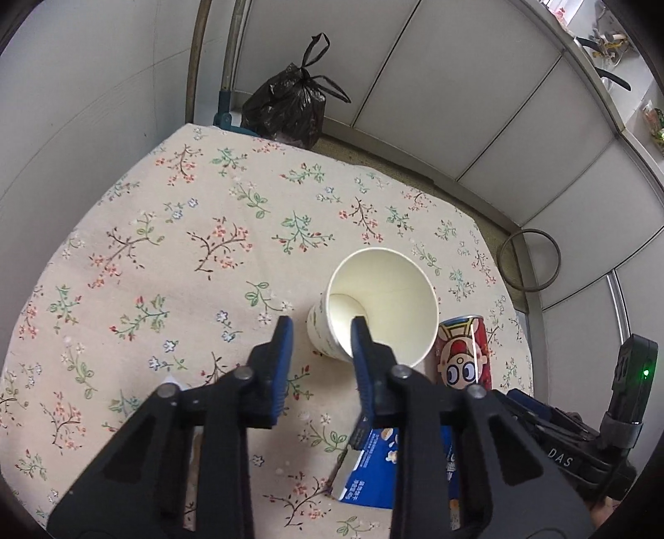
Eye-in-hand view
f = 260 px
Can you tell if the flowered table located at (174,231) is closer to the camera than the spot at pixel (300,102)?
Answer:
yes
Depth estimate for the paper cup located at (383,307), please. Roughly is fine.
Answer:
roughly 18 centimeters
Find the difference in distance from the camera, the spot at pixel (360,200) versus the spot at pixel (418,377). Roughly is fine.
Answer:
roughly 20 centimeters
